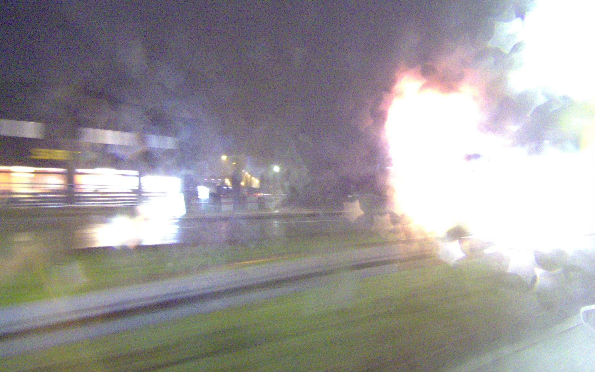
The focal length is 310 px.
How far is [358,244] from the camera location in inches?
292

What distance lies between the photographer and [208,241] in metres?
7.05

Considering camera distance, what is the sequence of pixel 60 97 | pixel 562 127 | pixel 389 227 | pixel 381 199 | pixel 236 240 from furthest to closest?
pixel 381 199 > pixel 60 97 > pixel 562 127 > pixel 389 227 > pixel 236 240

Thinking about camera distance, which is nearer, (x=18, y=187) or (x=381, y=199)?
(x=18, y=187)

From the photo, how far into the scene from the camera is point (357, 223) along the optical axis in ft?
39.1

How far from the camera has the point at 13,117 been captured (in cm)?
1970

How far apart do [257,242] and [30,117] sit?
21905 mm

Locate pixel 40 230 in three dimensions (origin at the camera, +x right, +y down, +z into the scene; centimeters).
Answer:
(-742, 116, 873)

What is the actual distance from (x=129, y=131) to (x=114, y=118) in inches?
51.9

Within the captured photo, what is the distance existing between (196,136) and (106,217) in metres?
16.1

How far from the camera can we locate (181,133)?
26.4 meters

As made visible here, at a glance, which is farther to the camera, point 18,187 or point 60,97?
point 60,97

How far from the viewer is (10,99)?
19456 millimetres

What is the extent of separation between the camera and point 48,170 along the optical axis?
20.7 metres

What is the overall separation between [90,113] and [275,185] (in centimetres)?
1622

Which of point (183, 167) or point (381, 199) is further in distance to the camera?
point (381, 199)

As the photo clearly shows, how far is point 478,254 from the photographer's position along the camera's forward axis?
4.06 metres

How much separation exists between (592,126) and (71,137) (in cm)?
2965

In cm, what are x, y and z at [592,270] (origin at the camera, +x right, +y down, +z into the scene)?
(505, 136, 525)

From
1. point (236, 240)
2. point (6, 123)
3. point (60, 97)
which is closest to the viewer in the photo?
point (236, 240)

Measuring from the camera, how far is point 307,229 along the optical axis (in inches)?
346

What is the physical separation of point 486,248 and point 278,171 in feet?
89.4

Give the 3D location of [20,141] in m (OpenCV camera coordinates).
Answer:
(-18.15, -2.91, 19.81)
